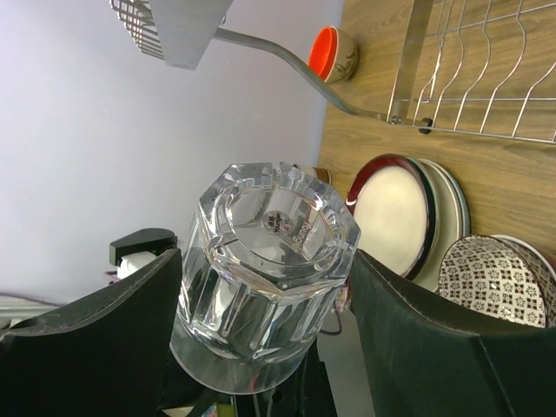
Between the surface at (x=512, y=297) and the surface at (x=89, y=245), the more distant from the lens is the surface at (x=89, y=245).
The distance of the surface at (x=104, y=319) from the surface at (x=512, y=297) is about 37.6 cm.
From where the picture was taken, the surface at (x=373, y=44) is about 66.3 cm away.
Measured from the camera, the surface at (x=104, y=319) is 7.6 cm away.
The vector from the surface at (x=175, y=169) to the surface at (x=89, y=245) has a length of 28.0 cm.
Between the surface at (x=493, y=300) and the surface at (x=175, y=169), the one more in the foreground is the surface at (x=493, y=300).
The z-distance from the camera to the surface at (x=267, y=299) is 12.7 cm.
